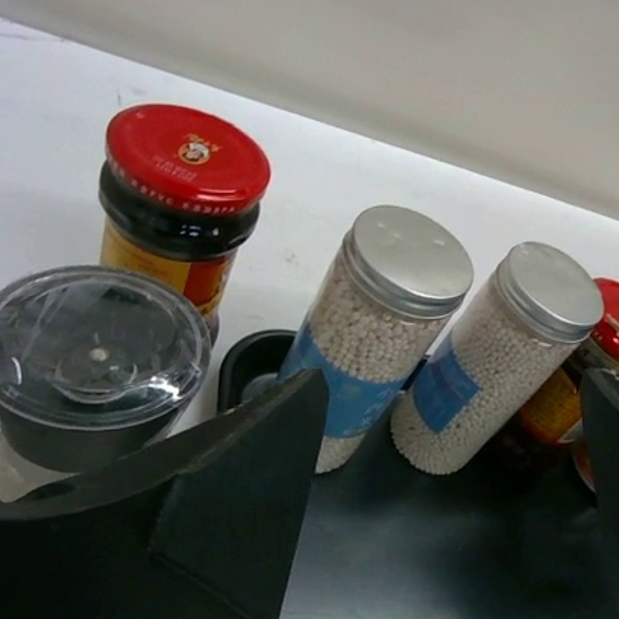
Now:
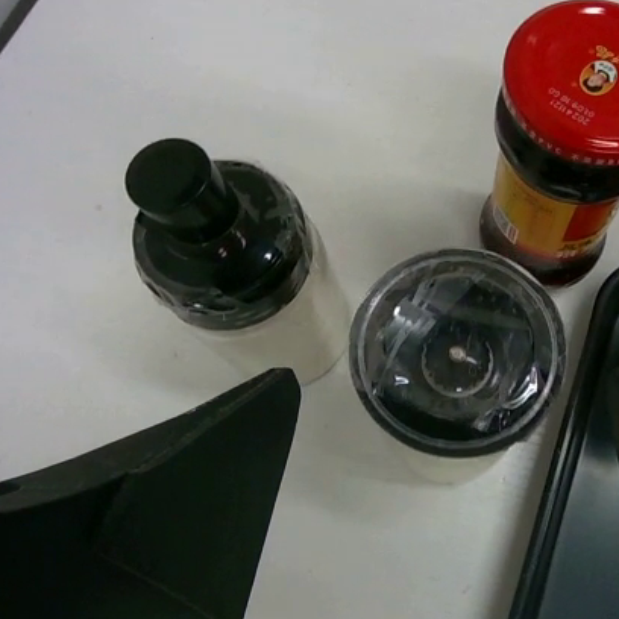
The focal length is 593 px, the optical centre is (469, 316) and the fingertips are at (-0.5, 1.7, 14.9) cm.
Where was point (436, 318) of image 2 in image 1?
[72, 316]
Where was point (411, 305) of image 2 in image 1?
[43, 306]
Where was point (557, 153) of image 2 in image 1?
[169, 204]
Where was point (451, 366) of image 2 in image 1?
[91, 363]
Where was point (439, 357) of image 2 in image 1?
[80, 348]
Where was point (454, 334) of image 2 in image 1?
[92, 330]
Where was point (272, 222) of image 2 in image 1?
out of view
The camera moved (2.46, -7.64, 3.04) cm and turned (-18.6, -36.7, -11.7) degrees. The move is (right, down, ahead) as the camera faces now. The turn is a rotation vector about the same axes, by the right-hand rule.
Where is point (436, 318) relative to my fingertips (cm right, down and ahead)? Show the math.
Same point in image 1: (72, 316)
Lens distortion: small
Corrected for the turn = (72, 316) rotated by (18.6, 36.7, 11.7) degrees = (516, 92)
Parallax in y = 92 - 318 = -226 px
Pixels from centre = 92 - 316 = -224 px
Depth = (focal length * move down - pixels from centre * move ahead) / parallax = (593 * (-7.64) - (-224) * 3.04) / (-226) = (-4530.52 - (-680.96)) / (-226) = -3849.56 / (-226) = 17.0 cm
Right of the camera = (x - centre x) * depth / focal length = (436 - 469) * 17.0 / 593 = -0.9 cm
Down from the camera = (y - centre y) * depth / focal length = (318 - 316) * 17.0 / 593 = 0.1 cm
Offset = (right, down, depth) - fingertips = (-0.9, 0.1, 17.0) - (-0.5, 1.7, 14.9) = (-0.4, -1.6, 2.1) cm
Would the fingertips close on that exact spot? no
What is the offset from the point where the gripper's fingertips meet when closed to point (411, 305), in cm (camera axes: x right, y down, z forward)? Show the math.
Same point in image 1: (43, 306)
Lens distortion: small
Corrected for the turn = (43, 306) rotated by (18.6, 36.7, 11.7) degrees = (496, 81)
Parallax in y = 81 - 305 = -224 px
Pixels from centre = 81 - 316 = -235 px
Depth = (focal length * move down - pixels from centre * move ahead) / parallax = (593 * (-7.64) - (-235) * 3.04) / (-224) = (-4530.52 - (-714.4)) / (-224) = -3816.12 / (-224) = 17.0 cm
Right of the camera = (x - centre x) * depth / focal length = (411 - 469) * 17.0 / 593 = -1.7 cm
Down from the camera = (y - centre y) * depth / focal length = (305 - 316) * 17.0 / 593 = -0.3 cm
Offset = (right, down, depth) - fingertips = (-1.7, -0.3, 17.0) - (-0.5, 1.7, 14.9) = (-1.2, -2.0, 2.1) cm
Would the fingertips close on that exact spot? no
